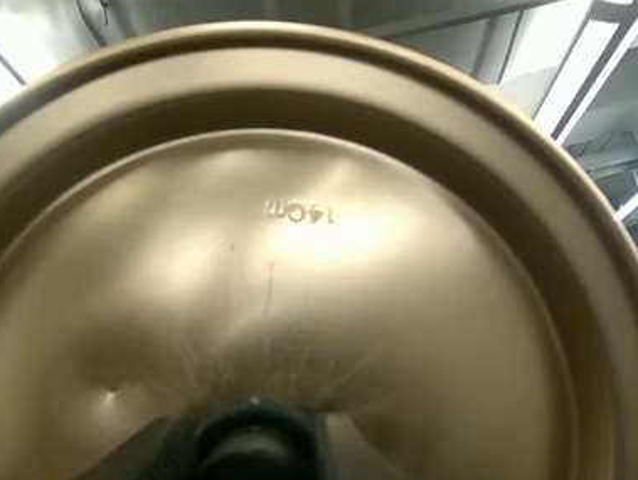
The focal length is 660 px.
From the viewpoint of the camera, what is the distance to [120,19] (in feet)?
6.568

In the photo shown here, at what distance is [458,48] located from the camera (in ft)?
7.763

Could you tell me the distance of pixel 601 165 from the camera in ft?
13.685

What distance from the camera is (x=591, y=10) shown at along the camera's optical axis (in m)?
2.082

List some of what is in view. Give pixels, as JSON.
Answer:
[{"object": "gold lid", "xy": [281, 245]}]

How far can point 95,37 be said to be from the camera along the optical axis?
2053 mm

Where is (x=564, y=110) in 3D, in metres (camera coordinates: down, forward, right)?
(-0.497, 2.533, 0.946)

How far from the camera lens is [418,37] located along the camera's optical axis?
228.7 centimetres

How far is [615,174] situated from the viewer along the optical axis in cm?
422.5

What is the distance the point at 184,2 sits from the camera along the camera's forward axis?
198.6cm
